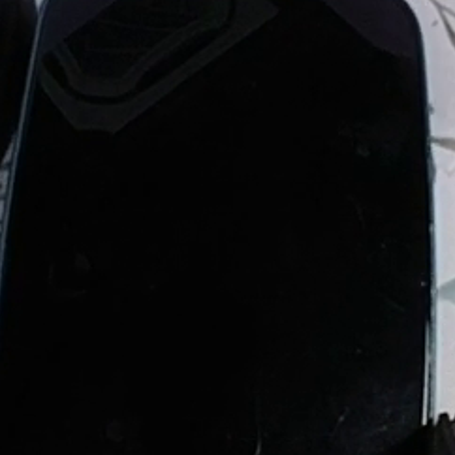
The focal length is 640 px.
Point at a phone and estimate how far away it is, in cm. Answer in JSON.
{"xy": [209, 373], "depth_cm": 9.4}
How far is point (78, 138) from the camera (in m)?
0.106
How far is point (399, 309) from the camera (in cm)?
9.7
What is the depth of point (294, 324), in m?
0.097
